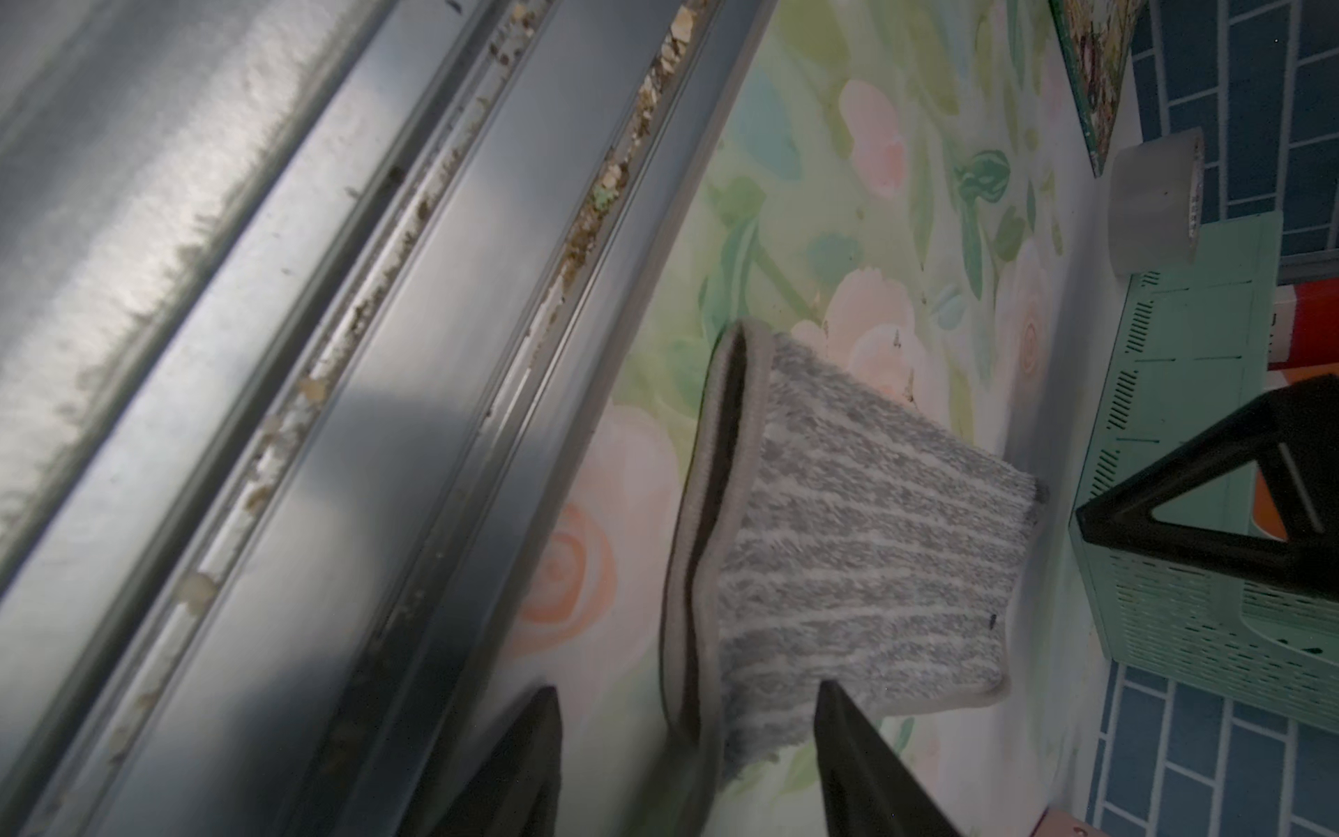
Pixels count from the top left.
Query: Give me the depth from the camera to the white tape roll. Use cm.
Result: ~35 cm
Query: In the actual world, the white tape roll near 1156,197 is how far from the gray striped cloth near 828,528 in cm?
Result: ~42 cm
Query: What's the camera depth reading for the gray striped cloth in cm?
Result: ~15 cm
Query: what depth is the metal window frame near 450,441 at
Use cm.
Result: ~9 cm
